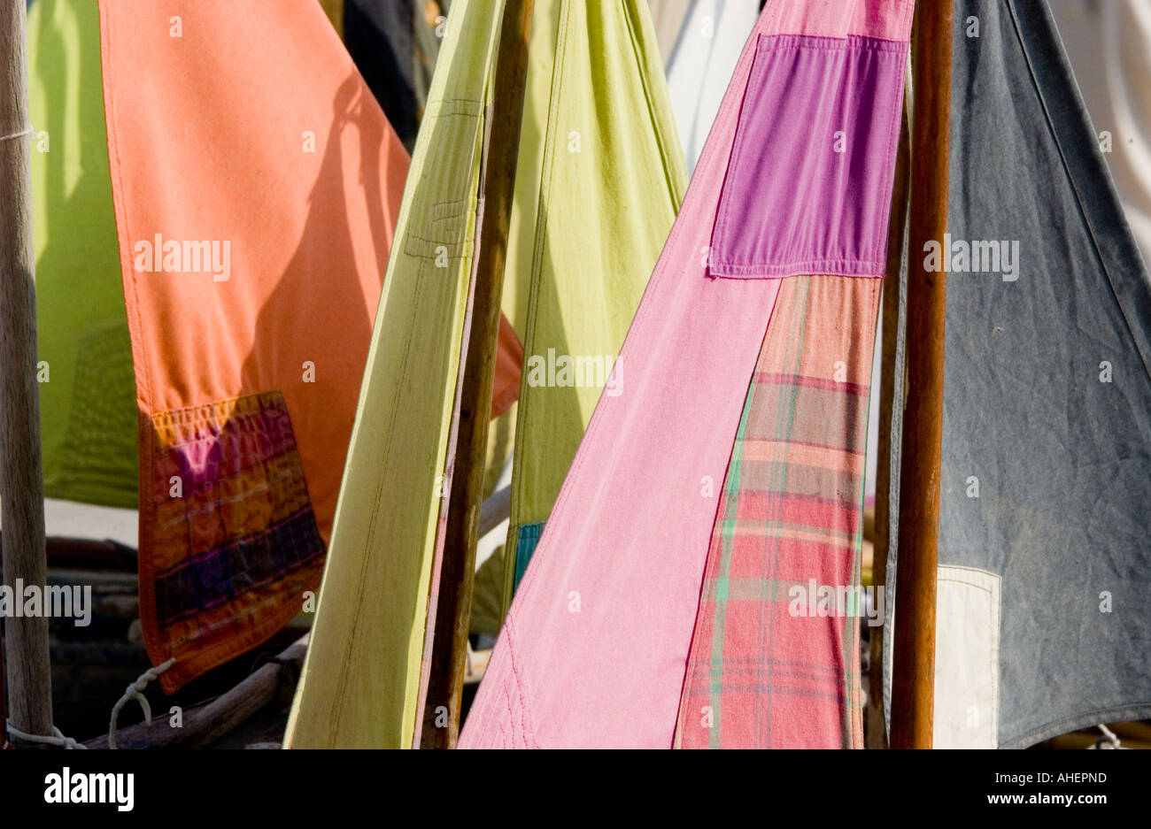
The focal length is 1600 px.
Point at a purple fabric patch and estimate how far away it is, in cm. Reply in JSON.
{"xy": [813, 158], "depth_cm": 118.8}
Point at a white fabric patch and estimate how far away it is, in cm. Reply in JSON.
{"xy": [967, 660], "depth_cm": 125.2}
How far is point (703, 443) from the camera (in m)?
1.189
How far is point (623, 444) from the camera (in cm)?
116.3
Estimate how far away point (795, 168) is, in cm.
118.7
